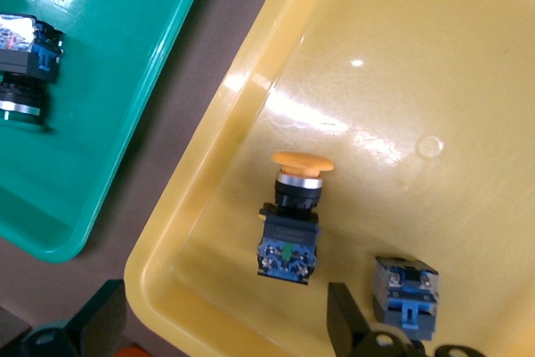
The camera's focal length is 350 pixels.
the green tray at (37, 186) sideways distance from gripper:
16 centimetres left
the green tray at (37, 186) along-axis distance ahead of gripper:
11 centimetres
Wrist-cam up/down from the gripper axis toward the green tray at (37, 186):
Up
